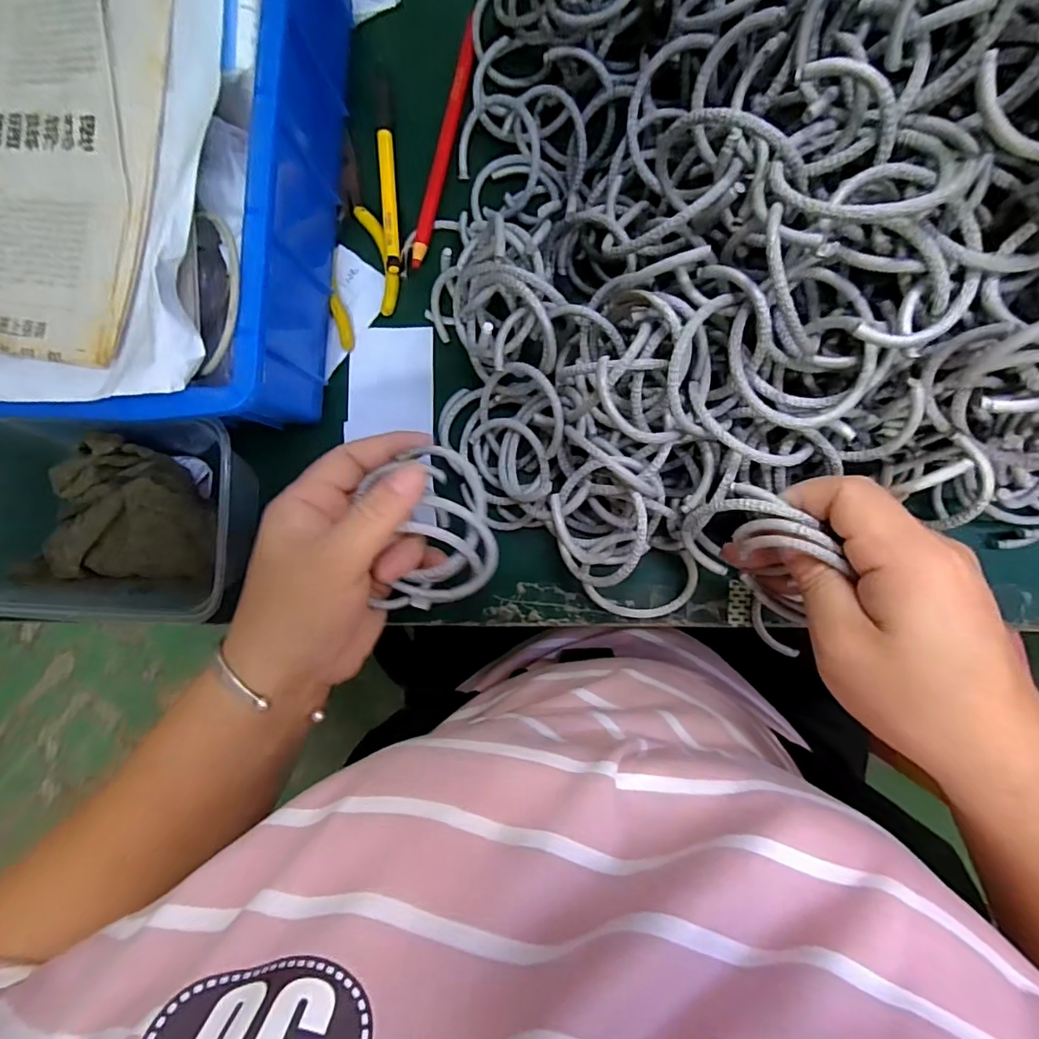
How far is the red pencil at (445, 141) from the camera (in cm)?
31.4
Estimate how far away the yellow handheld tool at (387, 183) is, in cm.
31.5
